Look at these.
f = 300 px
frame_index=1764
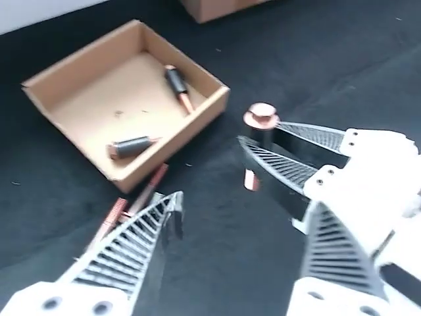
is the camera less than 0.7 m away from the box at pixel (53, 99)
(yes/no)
Yes.
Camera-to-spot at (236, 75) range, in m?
0.387 m.
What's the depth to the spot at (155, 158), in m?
0.295 m.
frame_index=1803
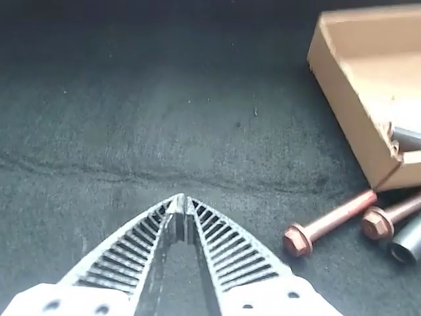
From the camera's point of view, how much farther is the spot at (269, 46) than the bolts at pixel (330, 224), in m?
0.123 m.
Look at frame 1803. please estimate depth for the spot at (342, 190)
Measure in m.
0.205 m.
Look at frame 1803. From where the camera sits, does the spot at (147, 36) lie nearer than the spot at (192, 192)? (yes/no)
No.
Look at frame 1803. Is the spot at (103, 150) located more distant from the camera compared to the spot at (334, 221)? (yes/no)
Yes.
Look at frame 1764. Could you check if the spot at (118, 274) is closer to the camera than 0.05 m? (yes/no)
No.
